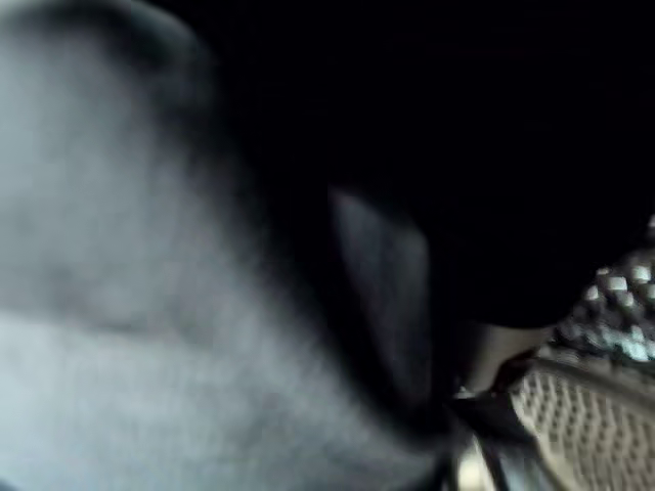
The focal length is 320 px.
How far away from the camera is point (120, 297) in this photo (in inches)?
2.44

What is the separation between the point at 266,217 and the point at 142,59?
0.026 meters

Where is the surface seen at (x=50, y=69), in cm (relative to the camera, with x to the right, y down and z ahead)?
(-3.6, -2.4, 3.9)

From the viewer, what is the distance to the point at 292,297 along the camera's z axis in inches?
1.95

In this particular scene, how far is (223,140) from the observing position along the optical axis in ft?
0.152

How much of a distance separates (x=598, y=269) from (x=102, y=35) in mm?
101

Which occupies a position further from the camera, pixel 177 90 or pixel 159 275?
pixel 159 275

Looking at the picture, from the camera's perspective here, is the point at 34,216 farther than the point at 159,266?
No

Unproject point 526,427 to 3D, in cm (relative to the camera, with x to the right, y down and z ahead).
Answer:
(4.7, 4.0, 7.8)

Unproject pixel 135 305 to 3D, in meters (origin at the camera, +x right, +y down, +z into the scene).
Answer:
(-0.041, 0.008, 0.065)

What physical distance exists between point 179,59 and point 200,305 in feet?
0.146

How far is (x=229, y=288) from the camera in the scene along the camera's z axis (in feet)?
0.198

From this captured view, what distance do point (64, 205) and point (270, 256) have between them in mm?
35

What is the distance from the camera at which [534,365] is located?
0.068 m

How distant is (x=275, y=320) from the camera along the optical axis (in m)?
0.051

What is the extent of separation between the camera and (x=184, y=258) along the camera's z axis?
0.220 feet

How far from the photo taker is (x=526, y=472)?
76 mm

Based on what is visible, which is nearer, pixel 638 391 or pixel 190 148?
pixel 190 148

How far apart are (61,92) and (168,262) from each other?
0.035 meters

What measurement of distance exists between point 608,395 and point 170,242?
0.302ft

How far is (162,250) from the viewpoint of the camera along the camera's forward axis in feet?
0.216
